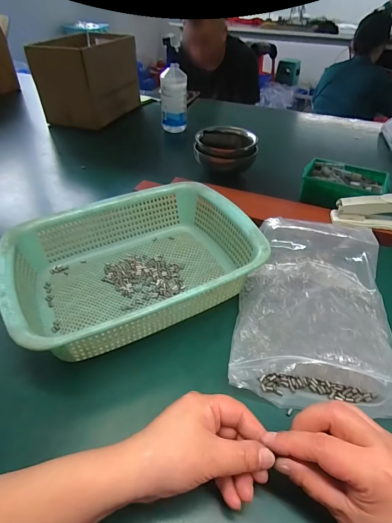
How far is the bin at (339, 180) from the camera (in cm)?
61.2
